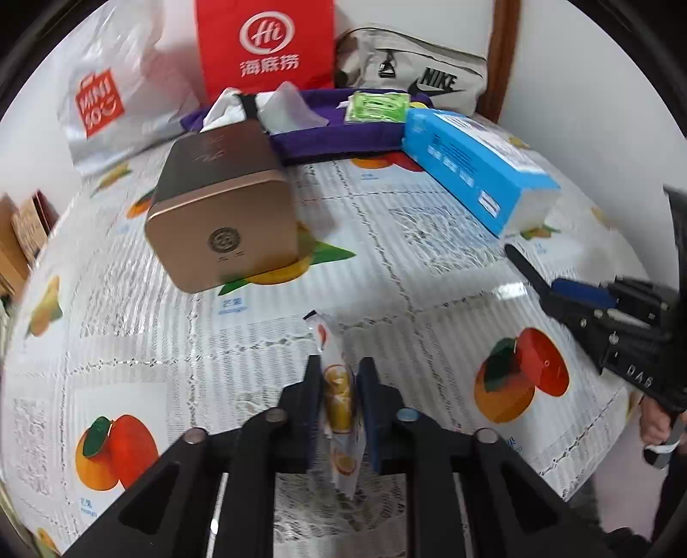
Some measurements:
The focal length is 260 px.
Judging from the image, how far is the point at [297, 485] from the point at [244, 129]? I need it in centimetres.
22 centimetres
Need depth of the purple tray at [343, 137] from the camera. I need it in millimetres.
225 millimetres
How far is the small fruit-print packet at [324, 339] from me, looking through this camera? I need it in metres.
0.12 metres
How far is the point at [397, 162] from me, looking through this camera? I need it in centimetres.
25 centimetres
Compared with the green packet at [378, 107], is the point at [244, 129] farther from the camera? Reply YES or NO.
NO
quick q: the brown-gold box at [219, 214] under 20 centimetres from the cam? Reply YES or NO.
YES
